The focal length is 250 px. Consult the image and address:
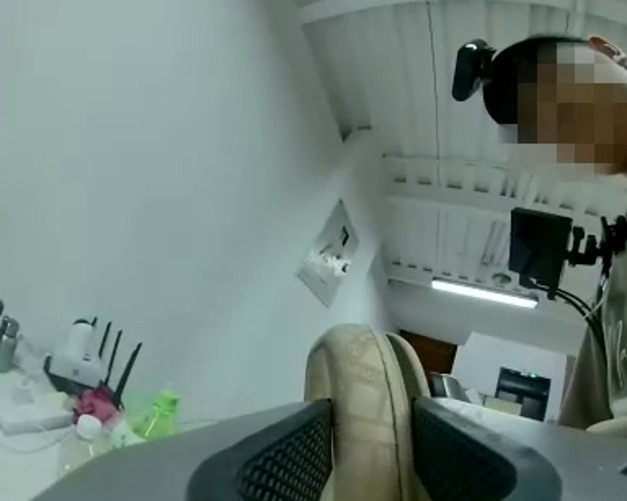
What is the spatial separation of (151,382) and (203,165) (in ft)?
3.128

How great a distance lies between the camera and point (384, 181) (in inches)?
84.47

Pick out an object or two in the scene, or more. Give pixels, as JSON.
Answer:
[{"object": "case", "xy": [360, 389]}]

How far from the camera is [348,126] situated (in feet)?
6.365

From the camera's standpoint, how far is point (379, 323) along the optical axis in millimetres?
3586

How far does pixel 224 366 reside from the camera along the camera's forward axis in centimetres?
111.1

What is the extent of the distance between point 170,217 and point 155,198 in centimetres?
9.9

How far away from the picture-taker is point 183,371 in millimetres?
1073

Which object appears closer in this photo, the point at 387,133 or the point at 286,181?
the point at 286,181

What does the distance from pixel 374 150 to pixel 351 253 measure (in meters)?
0.858

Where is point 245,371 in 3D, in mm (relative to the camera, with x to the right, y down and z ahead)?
(-347, 570, 1123)

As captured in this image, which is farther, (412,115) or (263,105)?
(412,115)

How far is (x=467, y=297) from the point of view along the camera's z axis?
3051 mm

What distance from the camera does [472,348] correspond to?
13.759ft

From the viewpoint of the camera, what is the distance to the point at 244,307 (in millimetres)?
1257

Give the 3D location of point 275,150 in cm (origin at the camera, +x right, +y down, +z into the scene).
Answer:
(-22.2, -55.0, 137.1)

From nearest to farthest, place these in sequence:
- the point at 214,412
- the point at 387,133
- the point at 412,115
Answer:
the point at 214,412 < the point at 412,115 < the point at 387,133

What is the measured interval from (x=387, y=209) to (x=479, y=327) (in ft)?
8.483
